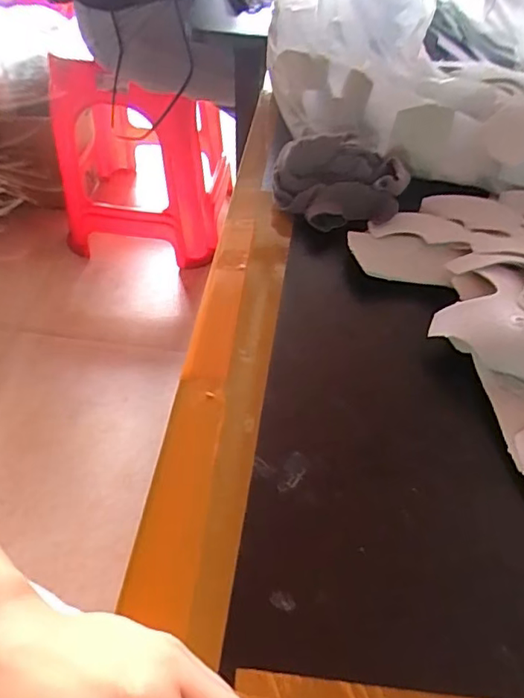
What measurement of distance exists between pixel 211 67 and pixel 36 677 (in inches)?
38.91

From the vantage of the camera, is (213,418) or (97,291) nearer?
(213,418)

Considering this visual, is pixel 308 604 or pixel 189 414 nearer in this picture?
pixel 308 604

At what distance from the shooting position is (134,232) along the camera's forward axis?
1403 mm

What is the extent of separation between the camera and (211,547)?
0.785 ft

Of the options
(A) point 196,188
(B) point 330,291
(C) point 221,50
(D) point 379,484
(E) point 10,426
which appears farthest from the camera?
(A) point 196,188

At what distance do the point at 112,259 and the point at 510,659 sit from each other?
1.358 meters

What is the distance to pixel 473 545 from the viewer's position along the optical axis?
245 mm

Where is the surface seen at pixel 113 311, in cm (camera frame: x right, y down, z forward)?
(-35.6, -9.0, 134.2)

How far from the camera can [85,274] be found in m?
1.437

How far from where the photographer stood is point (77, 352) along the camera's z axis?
4.123ft

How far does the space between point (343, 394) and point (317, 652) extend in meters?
0.123

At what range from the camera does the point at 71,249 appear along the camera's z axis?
1.439 m

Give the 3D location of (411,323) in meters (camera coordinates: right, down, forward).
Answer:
(0.085, -0.015, 0.320)

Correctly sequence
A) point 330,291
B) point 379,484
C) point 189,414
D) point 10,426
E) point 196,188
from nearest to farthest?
point 379,484, point 189,414, point 330,291, point 10,426, point 196,188

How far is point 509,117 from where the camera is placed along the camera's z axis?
1.226 feet

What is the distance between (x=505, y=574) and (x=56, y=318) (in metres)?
1.266

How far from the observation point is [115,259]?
143.8 centimetres

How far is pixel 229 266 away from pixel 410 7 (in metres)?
0.214

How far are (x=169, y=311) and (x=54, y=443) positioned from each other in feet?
1.435

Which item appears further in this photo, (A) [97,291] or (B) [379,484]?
(A) [97,291]

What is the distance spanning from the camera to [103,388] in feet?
3.985

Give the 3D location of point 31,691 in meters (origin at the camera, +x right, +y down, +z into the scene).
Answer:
(-0.070, 0.104, 0.169)
